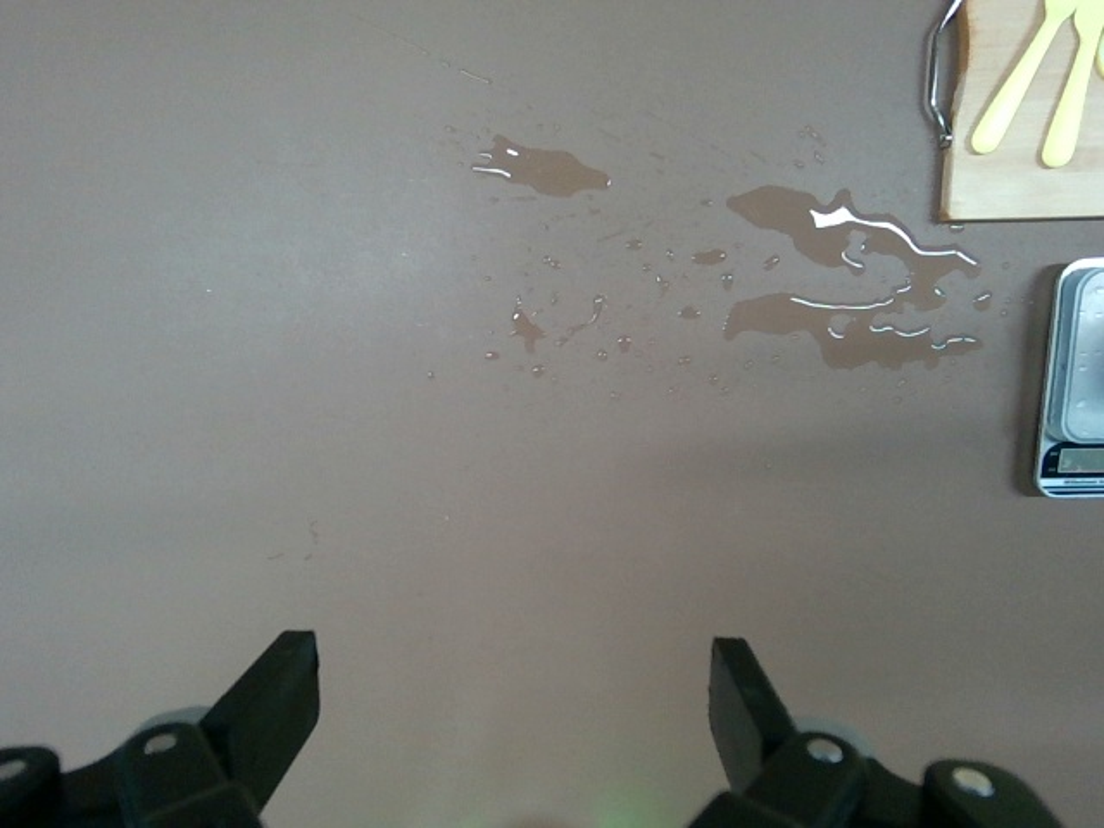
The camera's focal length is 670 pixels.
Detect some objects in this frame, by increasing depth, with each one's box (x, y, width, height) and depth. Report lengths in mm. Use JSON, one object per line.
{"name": "yellow utensil", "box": [971, 0, 107, 154], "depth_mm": 526}
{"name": "wooden cutting board", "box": [942, 0, 162, 221], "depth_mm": 536}

